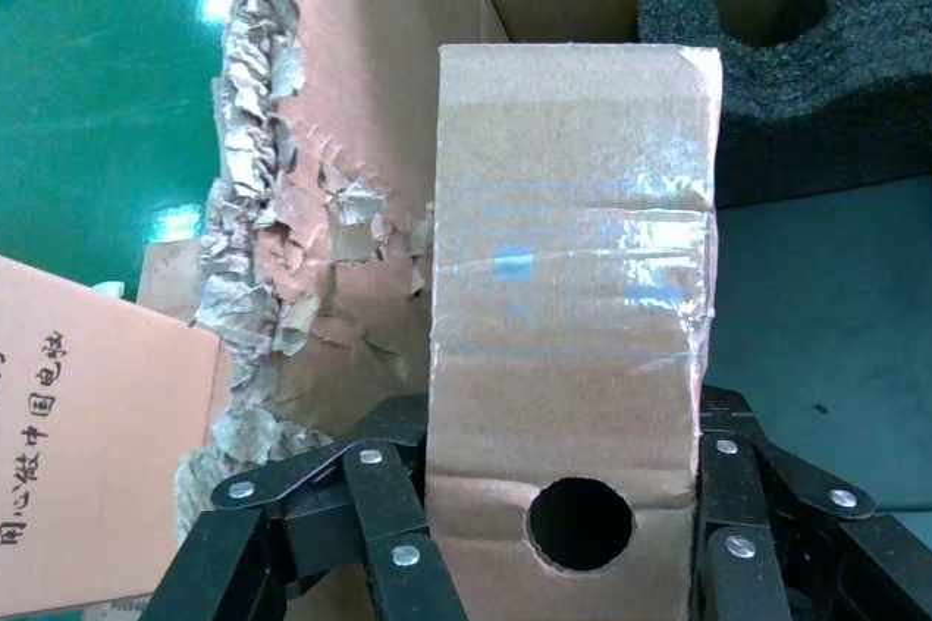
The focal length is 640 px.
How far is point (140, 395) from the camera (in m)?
0.978
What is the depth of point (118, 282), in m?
1.514
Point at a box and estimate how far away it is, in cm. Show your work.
Position in the image: (63, 375)
Edge pixels: (68, 282), (68, 605)
Apparent span = 605 - 282 = 323 px
Real span ≈ 42.8 cm
Distance from the camera = focal length * real span / apparent span = 640 * 42.8 / 323 = 84.8 cm
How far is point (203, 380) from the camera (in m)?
1.121
